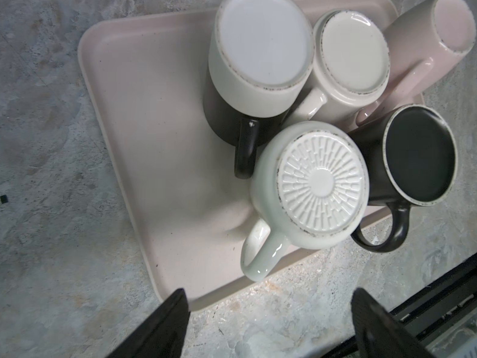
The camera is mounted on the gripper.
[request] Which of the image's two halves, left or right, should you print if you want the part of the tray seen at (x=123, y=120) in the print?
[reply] Left.
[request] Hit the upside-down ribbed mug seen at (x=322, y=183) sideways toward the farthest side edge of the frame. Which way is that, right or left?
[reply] Left.
